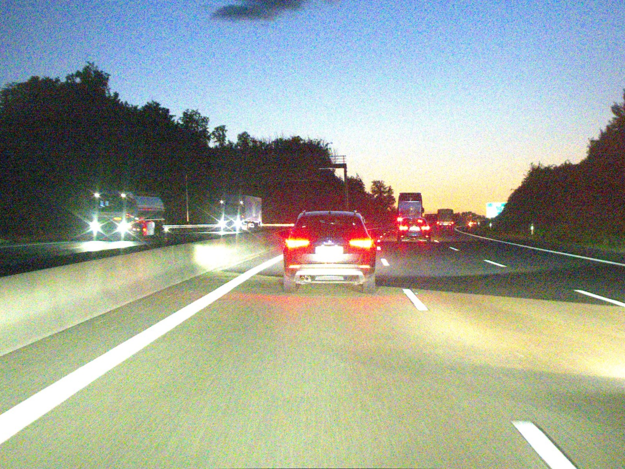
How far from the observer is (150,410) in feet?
34.3

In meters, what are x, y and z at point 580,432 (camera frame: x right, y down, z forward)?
(1.93, 1.41, 9.63)

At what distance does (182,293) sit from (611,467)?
17513 mm

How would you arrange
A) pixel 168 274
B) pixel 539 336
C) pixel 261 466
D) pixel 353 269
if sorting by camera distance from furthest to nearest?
pixel 168 274
pixel 353 269
pixel 539 336
pixel 261 466

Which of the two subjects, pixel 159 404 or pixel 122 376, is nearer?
pixel 159 404

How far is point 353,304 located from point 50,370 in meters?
10.5

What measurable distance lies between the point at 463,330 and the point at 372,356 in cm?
355

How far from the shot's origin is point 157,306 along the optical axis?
21456 mm

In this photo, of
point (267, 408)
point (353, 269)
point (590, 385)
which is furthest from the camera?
point (353, 269)

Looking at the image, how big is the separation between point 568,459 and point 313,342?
7.76m

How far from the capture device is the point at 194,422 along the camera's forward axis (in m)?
9.82

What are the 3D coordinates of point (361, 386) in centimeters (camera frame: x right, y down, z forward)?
(44, 136, 1206)

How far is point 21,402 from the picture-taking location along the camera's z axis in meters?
10.7

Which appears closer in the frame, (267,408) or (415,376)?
(267,408)

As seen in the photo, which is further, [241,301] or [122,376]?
[241,301]

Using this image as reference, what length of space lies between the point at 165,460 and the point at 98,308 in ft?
35.5

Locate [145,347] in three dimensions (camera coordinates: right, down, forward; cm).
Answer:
(-189, 127, 1516)

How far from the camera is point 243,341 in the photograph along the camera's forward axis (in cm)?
1605

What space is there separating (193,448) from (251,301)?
47.4 ft

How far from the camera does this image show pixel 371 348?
15.5 metres

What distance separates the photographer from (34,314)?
15.6 metres

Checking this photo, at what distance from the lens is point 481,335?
679 inches

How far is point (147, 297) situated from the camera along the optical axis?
75.5ft
